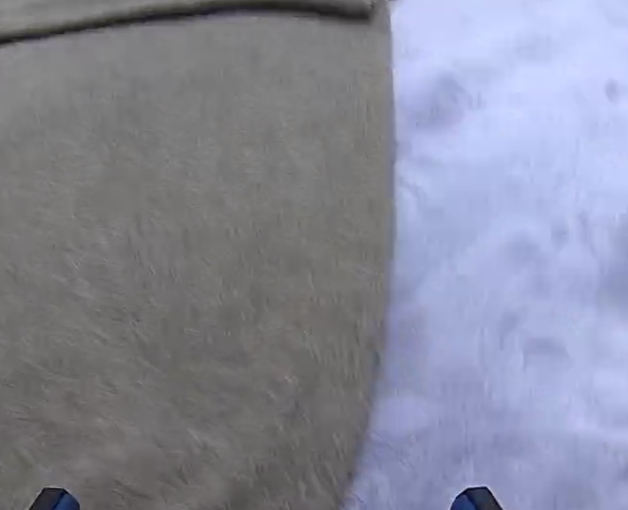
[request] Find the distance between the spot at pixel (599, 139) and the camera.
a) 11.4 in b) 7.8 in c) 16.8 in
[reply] b)
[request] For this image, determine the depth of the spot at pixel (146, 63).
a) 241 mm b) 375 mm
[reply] a)
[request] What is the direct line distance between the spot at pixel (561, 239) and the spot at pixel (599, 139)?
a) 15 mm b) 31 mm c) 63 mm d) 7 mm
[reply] c)
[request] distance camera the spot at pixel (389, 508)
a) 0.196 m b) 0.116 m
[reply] b)
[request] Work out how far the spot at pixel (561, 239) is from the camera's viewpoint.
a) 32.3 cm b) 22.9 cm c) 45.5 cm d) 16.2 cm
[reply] d)
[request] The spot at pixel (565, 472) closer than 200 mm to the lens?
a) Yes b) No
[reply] a)
